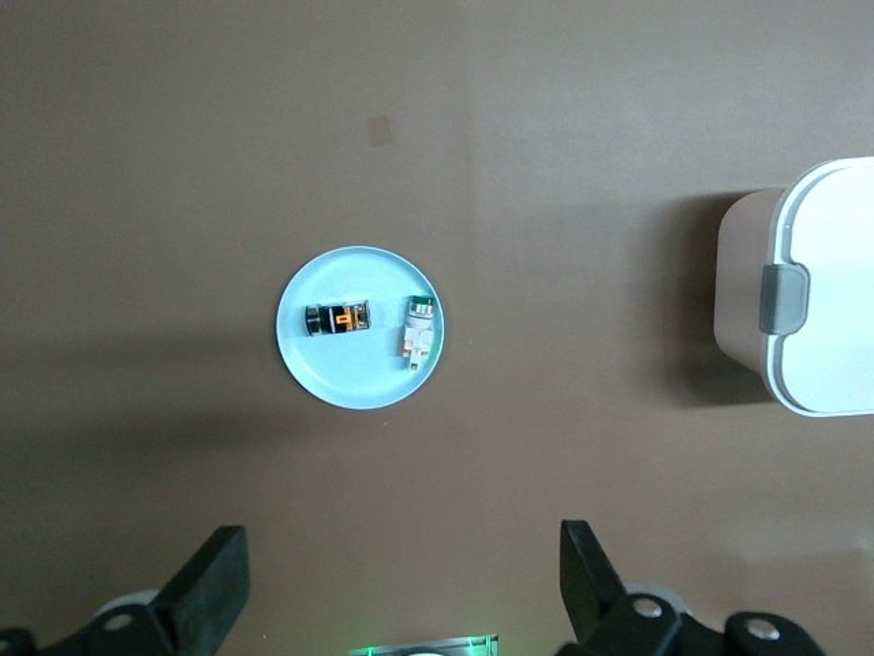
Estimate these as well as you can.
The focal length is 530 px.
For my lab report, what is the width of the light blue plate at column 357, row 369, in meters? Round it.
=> 0.19 m
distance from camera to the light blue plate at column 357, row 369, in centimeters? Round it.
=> 61 cm
